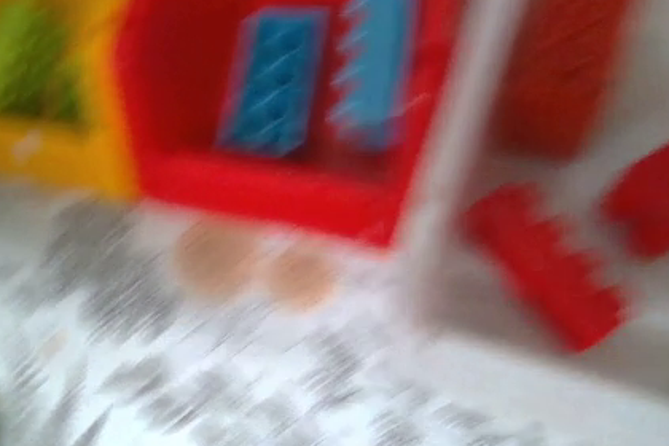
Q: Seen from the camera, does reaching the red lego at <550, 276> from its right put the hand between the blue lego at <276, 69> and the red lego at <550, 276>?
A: no
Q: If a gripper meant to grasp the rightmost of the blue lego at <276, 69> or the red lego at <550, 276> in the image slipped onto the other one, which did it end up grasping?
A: the blue lego
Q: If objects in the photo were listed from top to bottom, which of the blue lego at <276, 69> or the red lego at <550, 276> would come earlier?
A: the blue lego
